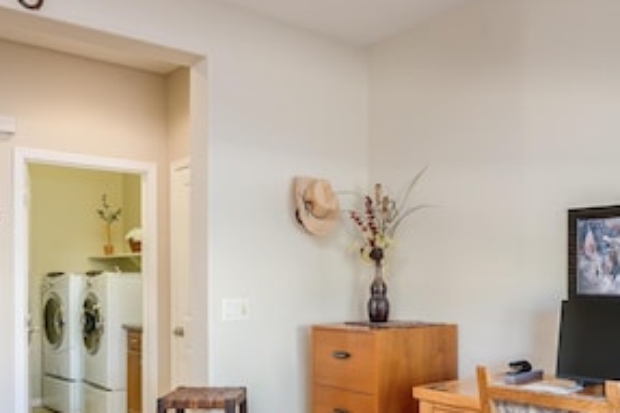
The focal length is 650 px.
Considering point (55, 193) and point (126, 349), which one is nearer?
point (126, 349)

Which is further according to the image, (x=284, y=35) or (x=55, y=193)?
(x=55, y=193)

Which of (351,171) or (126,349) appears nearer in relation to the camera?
(351,171)

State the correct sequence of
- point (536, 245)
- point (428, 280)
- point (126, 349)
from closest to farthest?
point (536, 245)
point (428, 280)
point (126, 349)

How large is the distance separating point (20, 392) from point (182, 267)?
1242 mm

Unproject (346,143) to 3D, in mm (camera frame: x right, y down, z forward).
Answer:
(234, -370, 3998)

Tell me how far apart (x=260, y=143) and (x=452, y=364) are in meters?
1.58

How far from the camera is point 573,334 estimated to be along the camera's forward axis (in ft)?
8.41

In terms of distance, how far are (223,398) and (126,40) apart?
5.76ft

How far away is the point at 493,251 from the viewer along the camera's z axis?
10.7 ft

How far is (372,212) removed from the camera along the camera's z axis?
12.5 feet

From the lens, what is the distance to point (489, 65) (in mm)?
3371

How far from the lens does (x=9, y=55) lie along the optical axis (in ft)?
13.4

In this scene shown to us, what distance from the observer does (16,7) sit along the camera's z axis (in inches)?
112

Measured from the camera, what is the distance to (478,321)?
129 inches

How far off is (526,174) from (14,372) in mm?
3152

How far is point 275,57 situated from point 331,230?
1.02 meters

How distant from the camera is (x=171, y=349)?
4.54 metres

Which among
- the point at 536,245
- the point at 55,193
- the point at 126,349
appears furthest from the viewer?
the point at 55,193

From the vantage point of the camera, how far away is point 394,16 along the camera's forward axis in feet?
12.1

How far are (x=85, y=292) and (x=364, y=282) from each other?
308 centimetres

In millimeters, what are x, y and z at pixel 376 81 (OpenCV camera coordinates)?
(426, -763, 4087)

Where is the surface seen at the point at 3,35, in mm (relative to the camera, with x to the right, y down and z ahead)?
(-1784, -980, 4004)
